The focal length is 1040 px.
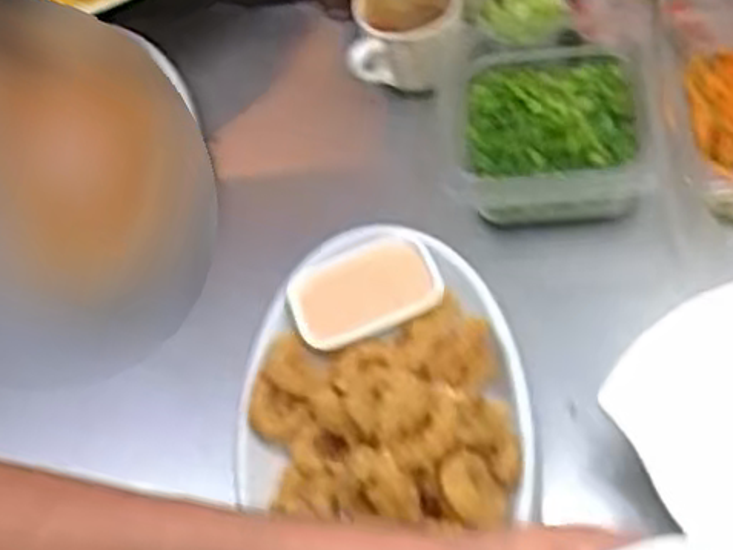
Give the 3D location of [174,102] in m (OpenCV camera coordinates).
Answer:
(-0.142, -0.133, 0.817)

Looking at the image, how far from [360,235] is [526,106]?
6.47 inches

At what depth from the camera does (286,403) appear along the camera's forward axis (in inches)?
24.83

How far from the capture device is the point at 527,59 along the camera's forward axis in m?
0.74

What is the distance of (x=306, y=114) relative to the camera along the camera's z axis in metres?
0.79

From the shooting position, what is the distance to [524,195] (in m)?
0.65

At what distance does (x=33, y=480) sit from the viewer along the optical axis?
0.43 metres

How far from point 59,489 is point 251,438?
0.21m

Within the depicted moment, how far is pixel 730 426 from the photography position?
0.56m

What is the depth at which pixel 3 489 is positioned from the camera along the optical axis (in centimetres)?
42.8

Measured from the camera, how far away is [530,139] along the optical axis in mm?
725

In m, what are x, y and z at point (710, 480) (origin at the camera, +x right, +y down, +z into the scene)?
(0.187, 0.111, 0.547)

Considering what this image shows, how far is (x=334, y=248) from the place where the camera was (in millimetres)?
683

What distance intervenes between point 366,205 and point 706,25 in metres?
0.28

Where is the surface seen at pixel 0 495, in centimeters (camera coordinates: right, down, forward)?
(-13.5, 8.2, 42.4)
